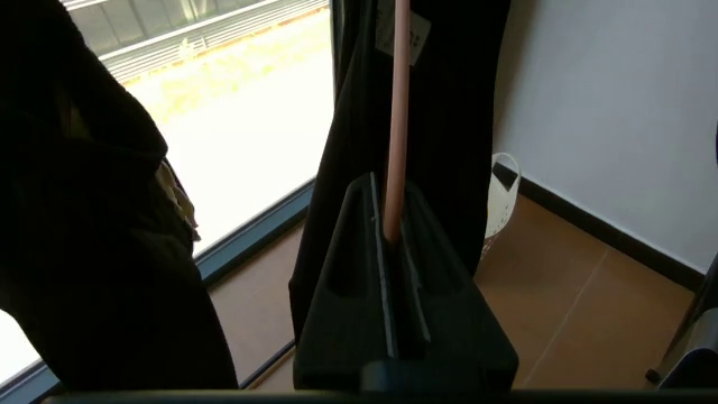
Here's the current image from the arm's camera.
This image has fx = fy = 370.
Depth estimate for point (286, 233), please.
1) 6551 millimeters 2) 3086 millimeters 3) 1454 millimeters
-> 3
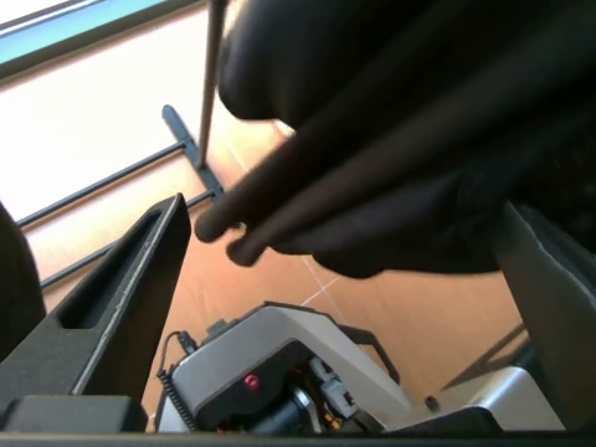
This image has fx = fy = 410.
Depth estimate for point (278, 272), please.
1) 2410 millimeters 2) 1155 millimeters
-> 2
